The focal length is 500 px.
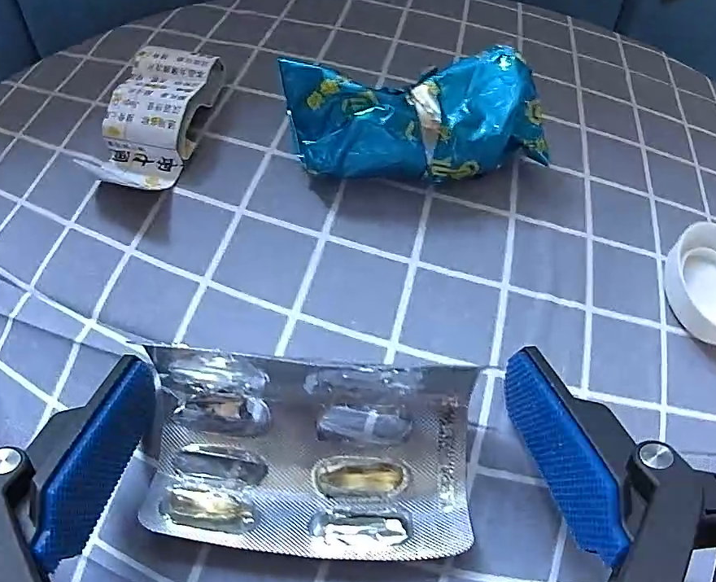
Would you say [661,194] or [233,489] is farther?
[661,194]

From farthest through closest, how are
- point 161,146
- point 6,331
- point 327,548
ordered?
point 161,146, point 6,331, point 327,548

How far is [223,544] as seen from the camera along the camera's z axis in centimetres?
10.1

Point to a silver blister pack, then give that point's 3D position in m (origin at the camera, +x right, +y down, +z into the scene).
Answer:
(308, 461), at (-0.011, 0.039, 0.110)

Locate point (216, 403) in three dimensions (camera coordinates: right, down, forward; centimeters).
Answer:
(-3.3, 2.7, 11.2)

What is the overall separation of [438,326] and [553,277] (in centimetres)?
3.8

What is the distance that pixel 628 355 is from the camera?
0.413 ft

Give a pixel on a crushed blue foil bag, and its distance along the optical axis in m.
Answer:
[411,128], 0.131 m

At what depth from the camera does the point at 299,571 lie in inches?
3.91

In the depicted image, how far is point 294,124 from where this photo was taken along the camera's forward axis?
0.145 meters

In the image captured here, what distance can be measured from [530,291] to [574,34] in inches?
5.74

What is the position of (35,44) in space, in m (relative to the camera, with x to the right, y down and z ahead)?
(-0.176, -0.128, 0.206)

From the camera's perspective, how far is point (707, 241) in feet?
0.452

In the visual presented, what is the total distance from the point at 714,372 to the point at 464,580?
0.095m

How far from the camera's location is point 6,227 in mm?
137

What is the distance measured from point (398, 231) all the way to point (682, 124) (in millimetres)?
141

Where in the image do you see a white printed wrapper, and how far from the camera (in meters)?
[158, 120], 0.139 meters

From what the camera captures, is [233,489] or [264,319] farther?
[264,319]

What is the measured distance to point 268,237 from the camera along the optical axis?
0.459 feet

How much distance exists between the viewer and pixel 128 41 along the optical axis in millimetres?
185
